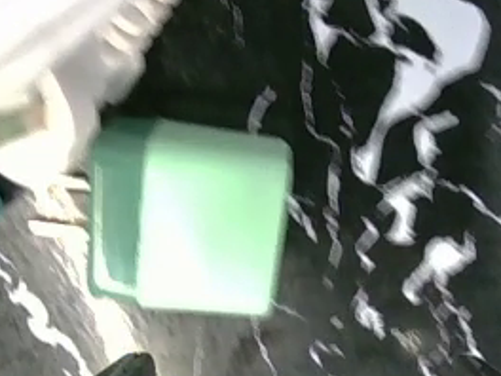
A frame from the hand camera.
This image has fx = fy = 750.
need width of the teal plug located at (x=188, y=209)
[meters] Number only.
0.044

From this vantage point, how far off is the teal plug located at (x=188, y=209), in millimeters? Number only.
167

